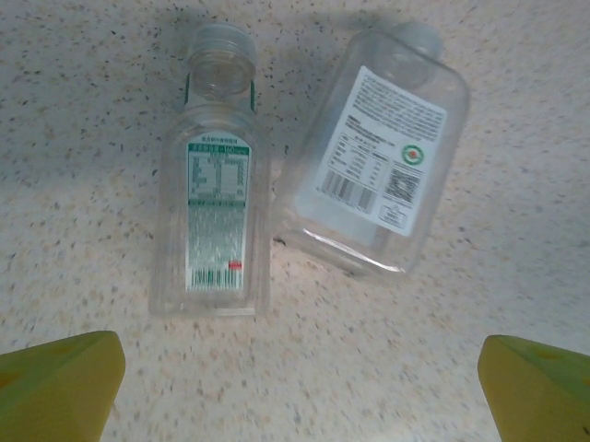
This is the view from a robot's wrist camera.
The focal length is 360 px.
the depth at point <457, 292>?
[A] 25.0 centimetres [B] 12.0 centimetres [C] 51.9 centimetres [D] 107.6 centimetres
A
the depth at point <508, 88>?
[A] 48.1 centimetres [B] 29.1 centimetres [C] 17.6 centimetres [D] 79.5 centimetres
B
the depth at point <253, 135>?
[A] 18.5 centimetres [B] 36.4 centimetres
A
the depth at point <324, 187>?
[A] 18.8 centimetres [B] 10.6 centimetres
A
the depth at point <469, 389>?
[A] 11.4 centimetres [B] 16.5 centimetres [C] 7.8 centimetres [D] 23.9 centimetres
D
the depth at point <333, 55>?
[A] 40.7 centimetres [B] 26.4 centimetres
B
